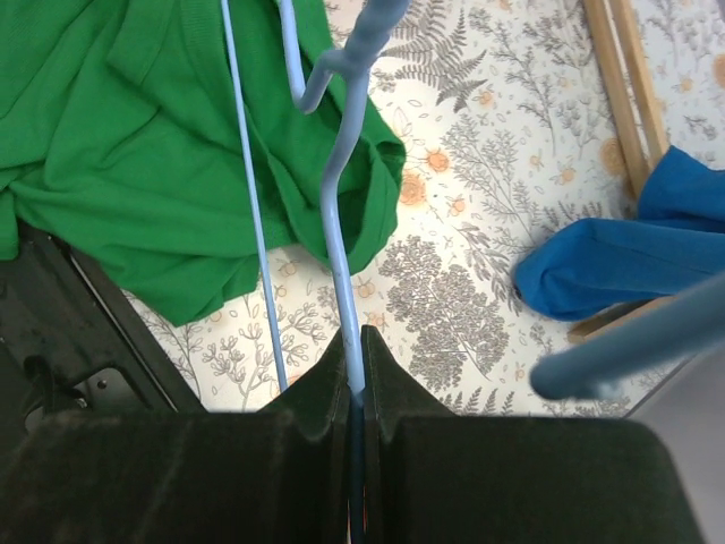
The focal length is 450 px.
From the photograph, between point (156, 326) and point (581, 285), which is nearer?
point (156, 326)

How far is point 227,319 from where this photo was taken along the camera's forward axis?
13.77 inches

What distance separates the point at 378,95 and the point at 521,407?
1.060ft

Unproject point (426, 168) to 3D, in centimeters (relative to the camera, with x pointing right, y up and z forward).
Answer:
(5.7, 9.8, 40.1)

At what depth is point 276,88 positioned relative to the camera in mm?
318

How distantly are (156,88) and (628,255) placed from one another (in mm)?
370

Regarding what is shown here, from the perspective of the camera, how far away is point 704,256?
0.31 meters

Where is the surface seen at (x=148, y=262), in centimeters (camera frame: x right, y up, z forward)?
(-14.8, 1.0, 30.6)

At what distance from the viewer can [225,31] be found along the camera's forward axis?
0.991ft

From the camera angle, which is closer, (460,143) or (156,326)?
(156,326)

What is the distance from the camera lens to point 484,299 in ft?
1.38

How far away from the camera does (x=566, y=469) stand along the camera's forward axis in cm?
3.1

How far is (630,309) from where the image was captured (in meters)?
0.46

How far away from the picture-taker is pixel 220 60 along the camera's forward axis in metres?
0.29

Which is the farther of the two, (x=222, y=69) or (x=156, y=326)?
(x=156, y=326)

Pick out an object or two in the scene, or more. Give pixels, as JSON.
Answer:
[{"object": "hanger", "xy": [325, 193]}]

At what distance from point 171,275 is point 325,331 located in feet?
0.42

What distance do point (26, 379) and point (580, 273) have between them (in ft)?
1.47
